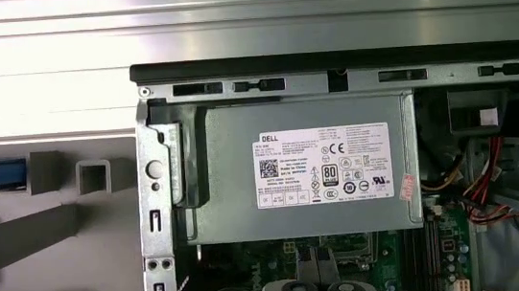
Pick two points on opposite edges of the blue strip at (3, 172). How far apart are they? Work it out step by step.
Physical size ≈ 2.5 cm
Edges: (2, 159), (5, 190)
Size in pixels = √((5 − 2)² + (190 − 159)²) = 31 px
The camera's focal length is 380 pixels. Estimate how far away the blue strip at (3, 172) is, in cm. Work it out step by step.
Distance = focal length × physical size ÷ size in pixels = 380 × 2.5 ÷ 31 = 30.6 cm
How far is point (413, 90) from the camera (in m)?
0.216
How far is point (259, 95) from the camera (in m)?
0.206
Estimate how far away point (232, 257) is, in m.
0.346
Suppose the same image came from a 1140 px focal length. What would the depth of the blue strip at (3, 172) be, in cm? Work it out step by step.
Distance = focal length × physical size ÷ size in pixels = 1140 × 2.5 ÷ 31 = 91.9 cm
